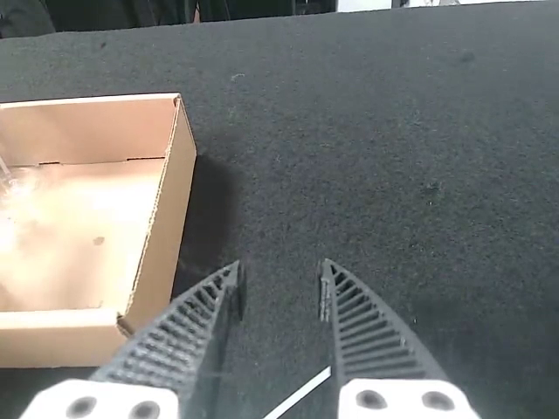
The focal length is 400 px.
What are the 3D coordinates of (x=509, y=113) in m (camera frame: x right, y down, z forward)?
(0.199, -0.076, 0.337)

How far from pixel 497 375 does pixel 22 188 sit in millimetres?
361

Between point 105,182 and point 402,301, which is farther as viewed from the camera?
point 105,182

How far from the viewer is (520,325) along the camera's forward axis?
0.23 metres

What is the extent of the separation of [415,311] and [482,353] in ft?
0.13

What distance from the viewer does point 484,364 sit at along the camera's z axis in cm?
22.0

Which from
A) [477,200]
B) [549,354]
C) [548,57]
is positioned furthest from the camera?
[548,57]

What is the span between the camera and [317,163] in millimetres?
319

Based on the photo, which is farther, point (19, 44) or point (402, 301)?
point (19, 44)

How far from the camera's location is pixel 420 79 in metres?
0.37

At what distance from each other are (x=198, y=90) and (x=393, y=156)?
19.8 centimetres

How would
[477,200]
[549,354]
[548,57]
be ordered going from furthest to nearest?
[548,57], [477,200], [549,354]

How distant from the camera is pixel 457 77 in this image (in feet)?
1.22

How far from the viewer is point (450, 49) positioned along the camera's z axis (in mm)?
397

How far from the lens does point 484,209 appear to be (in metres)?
0.28

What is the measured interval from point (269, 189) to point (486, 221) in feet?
0.51

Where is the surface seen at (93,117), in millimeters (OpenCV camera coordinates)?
(-135, -65, 299)

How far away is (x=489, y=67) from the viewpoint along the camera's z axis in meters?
0.38

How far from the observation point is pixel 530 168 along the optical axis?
0.30 metres

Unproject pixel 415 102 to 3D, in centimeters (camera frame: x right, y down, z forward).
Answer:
(12.6, -9.1, 35.6)

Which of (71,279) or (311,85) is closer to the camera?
(71,279)

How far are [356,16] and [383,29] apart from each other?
38 millimetres

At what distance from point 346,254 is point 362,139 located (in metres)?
0.11
